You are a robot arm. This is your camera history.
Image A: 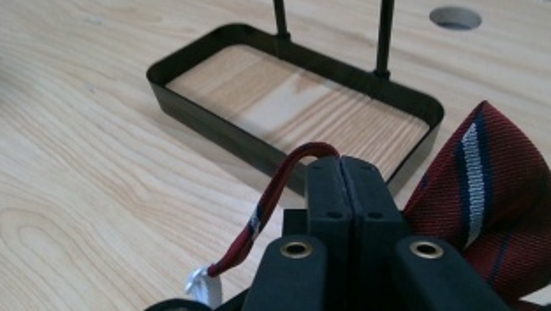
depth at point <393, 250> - 7.1 cm
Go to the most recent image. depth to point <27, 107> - 32.7 cm
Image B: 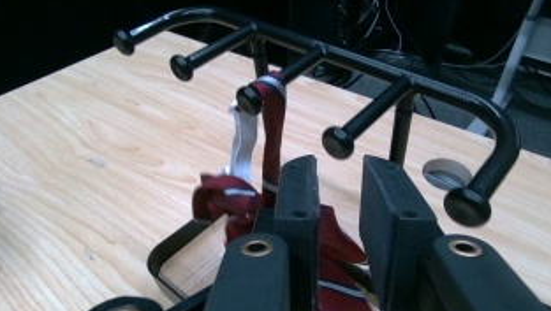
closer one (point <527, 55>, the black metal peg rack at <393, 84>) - The black metal peg rack at <393, 84>
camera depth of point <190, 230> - 31.9 cm
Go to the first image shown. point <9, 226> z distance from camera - 24.2 cm
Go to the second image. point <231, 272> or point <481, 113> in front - Point <231, 272>
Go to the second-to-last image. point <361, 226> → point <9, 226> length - 24.5 cm
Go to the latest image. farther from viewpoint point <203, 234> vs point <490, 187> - Point <203, 234>
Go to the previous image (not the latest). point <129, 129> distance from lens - 29.5 cm
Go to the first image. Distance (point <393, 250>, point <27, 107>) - 34.4 cm
